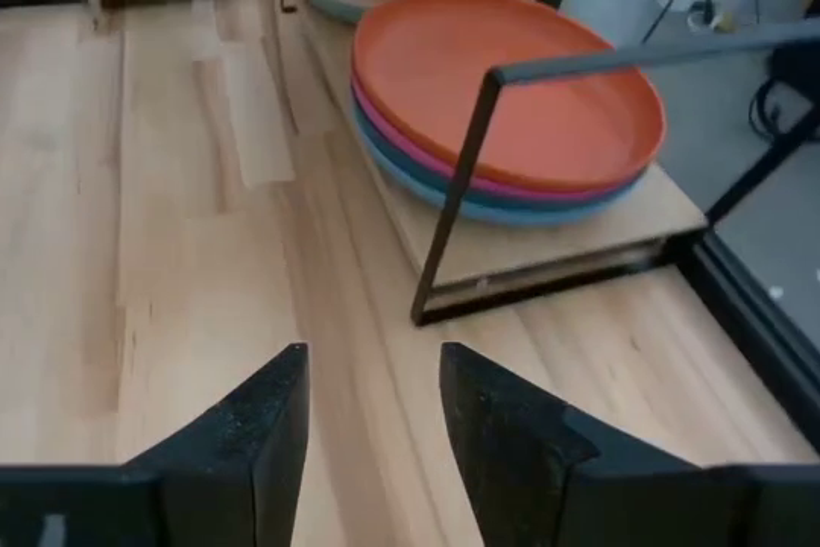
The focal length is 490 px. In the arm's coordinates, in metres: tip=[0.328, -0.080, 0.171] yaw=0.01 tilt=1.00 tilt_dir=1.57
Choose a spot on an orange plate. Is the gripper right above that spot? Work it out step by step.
Orange plate: pixel (574, 137)
Spot straight below the gripper: (350, 522)
Offset right in the picture ~ 0.142 m
Offset up in the picture ~ 0.207 m
Picture right, in the arm's axes = (cos(yaw), sin(yaw)) = (cos(0.01), sin(0.01)) = (1.000, 0.010)
Picture up, in the arm's axes = (-sin(yaw), cos(yaw)) = (-0.010, 1.000)
Move = offset right * picture right + offset up * picture up = 0.142 * (1.000, 0.010) + 0.207 * (-0.010, 1.000) = (0.140, 0.208) m
Target = tip + move = (0.328, -0.080) + (0.140, 0.208) = (0.468, 0.128) m
Length of the move = sqrt(0.140**2 + 0.208**2) = 0.251 m
Lined up (within 0.02 m)? 0.251 >= 0.02, so no
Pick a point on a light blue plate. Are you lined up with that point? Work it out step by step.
Light blue plate: pixel (514, 218)
Spot straight below the gripper: (350, 522)
Offset right in the picture ~ 0.092 m
Offset up in the picture ~ 0.145 m
Picture right, in the arm's axes = (cos(yaw), sin(yaw)) = (cos(0.01), sin(0.01)) = (1.000, 0.010)
Picture up, in the arm's axes = (-sin(yaw), cos(yaw)) = (-0.010, 1.000)
Move = offset right * picture right + offset up * picture up = 0.092 * (1.000, 0.010) + 0.145 * (-0.010, 1.000) = (0.091, 0.146) m
Target = tip + move = (0.328, -0.080) + (0.091, 0.146) = (0.419, 0.066) m
Length of the move = sqrt(0.091**2 + 0.146**2) = 0.172 m
Lined up (within 0.02 m)? 0.172 >= 0.02, so no
